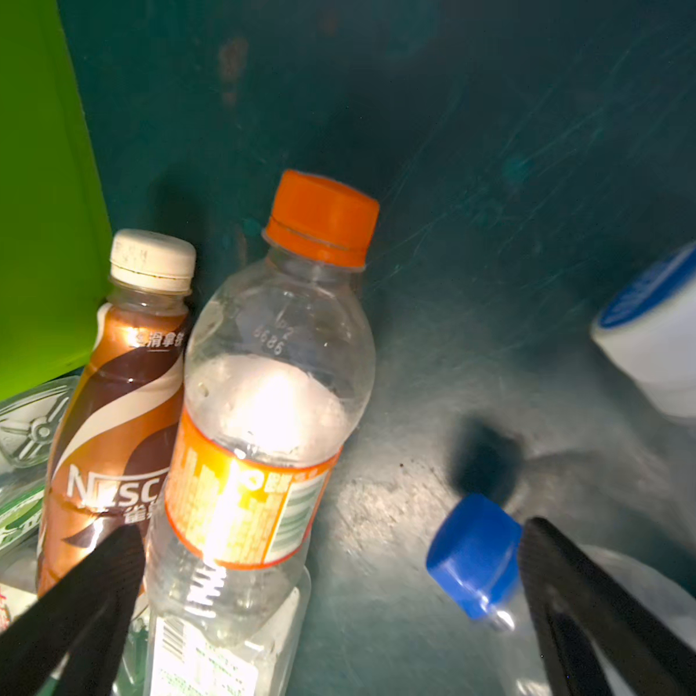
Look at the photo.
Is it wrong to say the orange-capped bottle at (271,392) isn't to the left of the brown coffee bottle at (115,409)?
no
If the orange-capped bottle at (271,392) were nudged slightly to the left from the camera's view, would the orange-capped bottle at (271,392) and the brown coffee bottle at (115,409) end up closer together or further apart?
closer together
